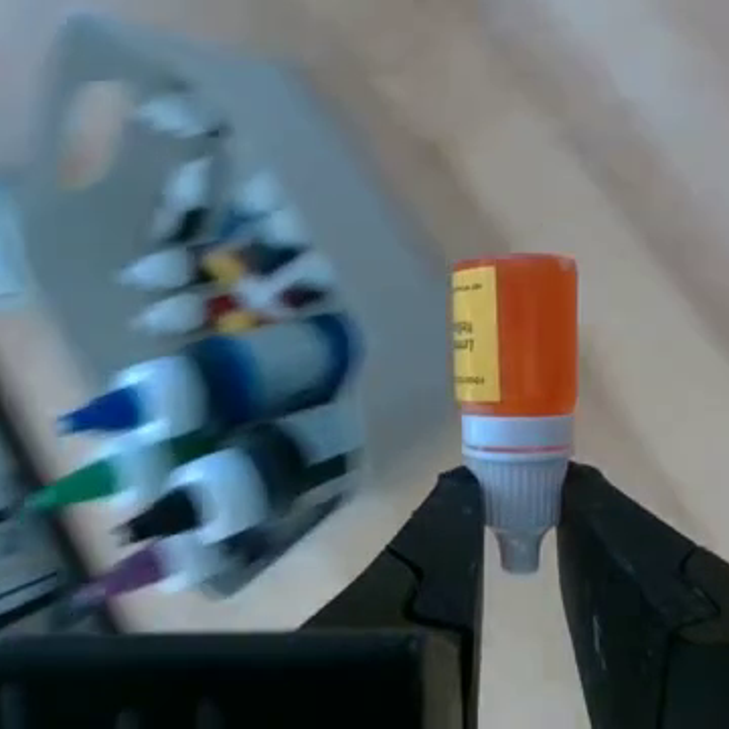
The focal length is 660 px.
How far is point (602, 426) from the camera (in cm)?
22.0
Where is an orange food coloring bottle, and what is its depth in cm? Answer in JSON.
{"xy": [515, 290], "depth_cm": 9.2}
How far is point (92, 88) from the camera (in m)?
0.273
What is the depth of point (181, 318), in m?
0.307
